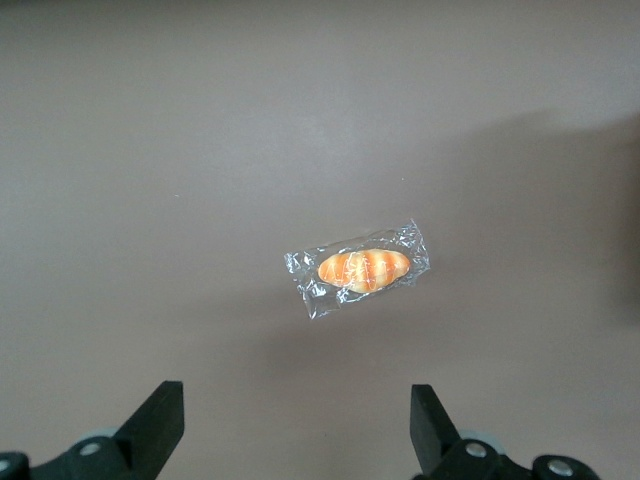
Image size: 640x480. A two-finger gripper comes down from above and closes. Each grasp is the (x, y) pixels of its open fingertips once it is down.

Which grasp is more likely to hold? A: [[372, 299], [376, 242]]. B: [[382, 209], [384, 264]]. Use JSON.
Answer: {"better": "A", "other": "finger_hits_object"}

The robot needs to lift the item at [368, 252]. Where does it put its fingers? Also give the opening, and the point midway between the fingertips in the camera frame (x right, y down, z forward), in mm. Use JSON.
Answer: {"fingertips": [[364, 243], [368, 298]], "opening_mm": 84, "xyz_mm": [65, 39, 578]}

